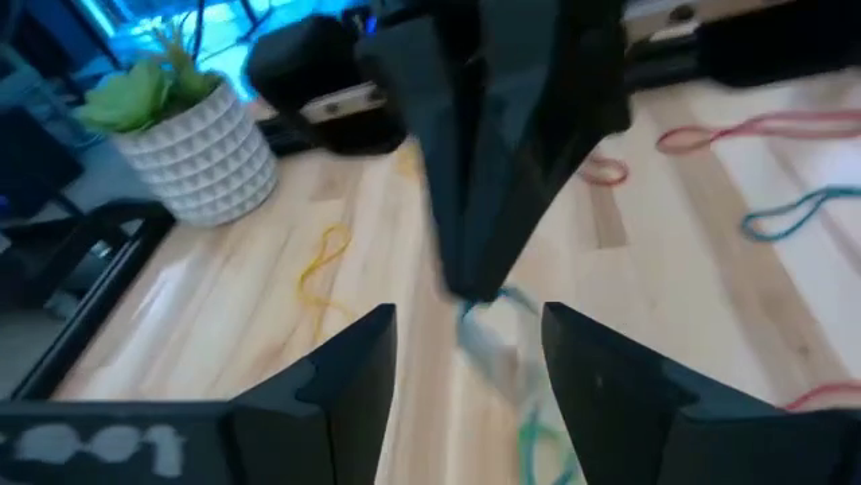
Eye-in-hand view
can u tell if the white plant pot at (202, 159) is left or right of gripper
Left.

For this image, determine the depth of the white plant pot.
44.3 cm.

